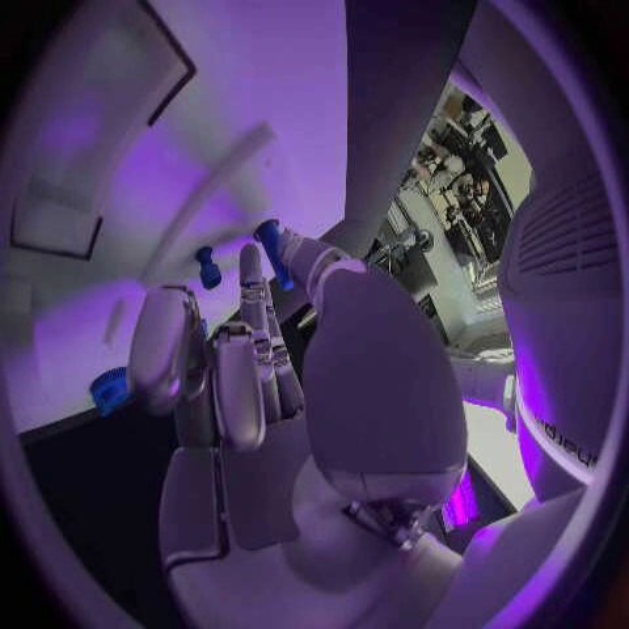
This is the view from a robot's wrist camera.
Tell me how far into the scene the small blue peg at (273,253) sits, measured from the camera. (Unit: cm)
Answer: 11.7
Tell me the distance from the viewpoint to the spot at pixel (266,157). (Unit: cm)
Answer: 8.1
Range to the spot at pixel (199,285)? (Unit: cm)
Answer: 12.6
